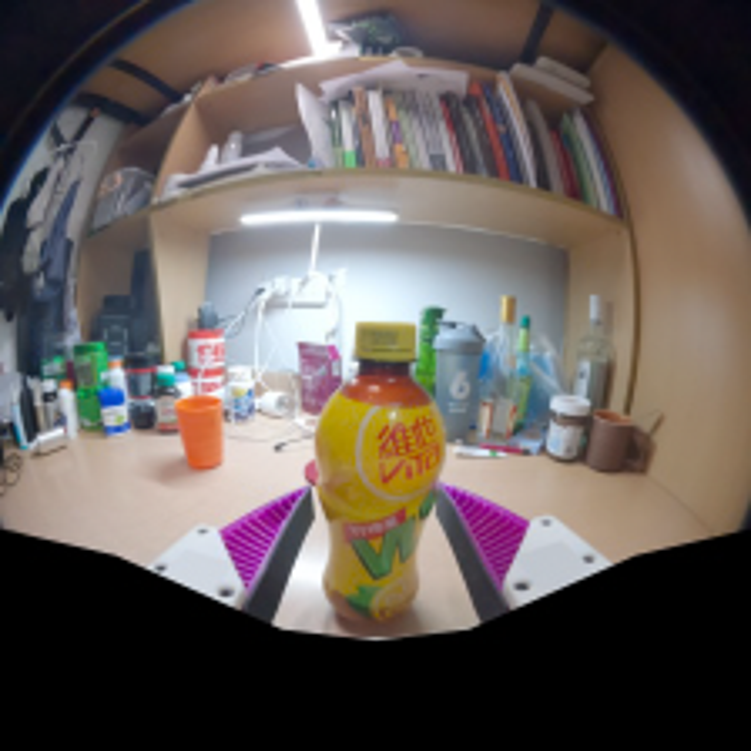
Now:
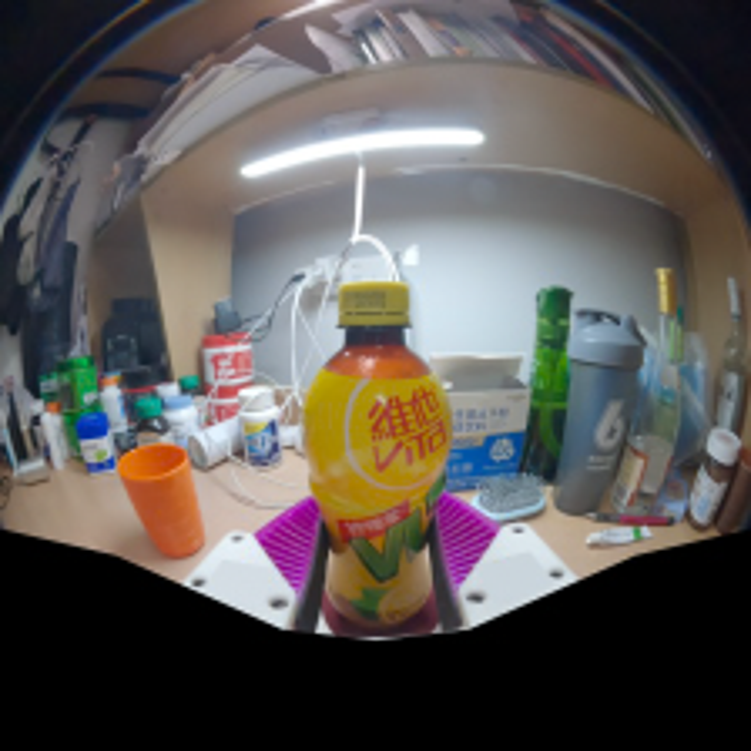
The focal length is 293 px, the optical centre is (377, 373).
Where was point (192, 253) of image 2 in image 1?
[182, 264]
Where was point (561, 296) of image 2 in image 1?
[436, 312]
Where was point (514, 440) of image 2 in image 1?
hidden
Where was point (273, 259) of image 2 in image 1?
[238, 273]
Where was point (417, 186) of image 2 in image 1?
[351, 226]
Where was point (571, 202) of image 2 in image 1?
[466, 241]
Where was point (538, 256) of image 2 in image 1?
[433, 281]
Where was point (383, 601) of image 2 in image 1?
moved
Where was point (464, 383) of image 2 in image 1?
hidden
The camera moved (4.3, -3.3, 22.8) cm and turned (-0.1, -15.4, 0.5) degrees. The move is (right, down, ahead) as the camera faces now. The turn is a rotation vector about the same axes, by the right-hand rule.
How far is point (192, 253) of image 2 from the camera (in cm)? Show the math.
Match in image 1: (182, 264)
Lens distortion: too large to triangulate
Estimated depth ≈ 45.3 cm
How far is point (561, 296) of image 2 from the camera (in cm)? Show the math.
Match in image 1: (436, 312)
Lens distortion: too large to triangulate
Estimated depth ≈ 29.7 cm
